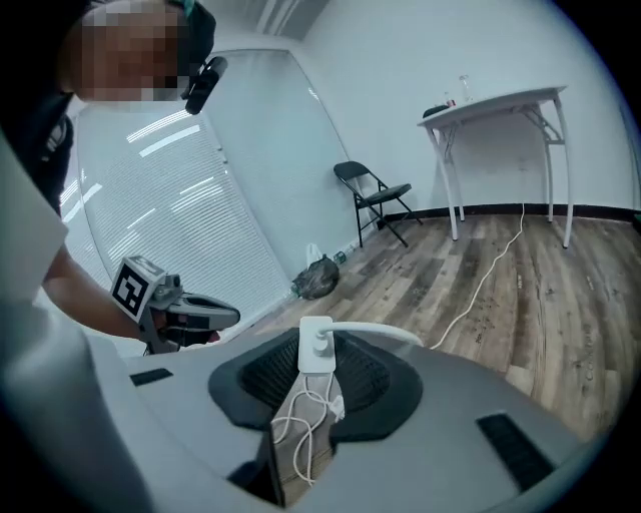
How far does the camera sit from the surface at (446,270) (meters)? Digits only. 0.672
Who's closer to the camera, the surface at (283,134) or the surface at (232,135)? surface at (232,135)
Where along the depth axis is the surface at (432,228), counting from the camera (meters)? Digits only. 1.117
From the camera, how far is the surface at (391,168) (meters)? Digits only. 1.341
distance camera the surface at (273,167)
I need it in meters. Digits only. 1.052
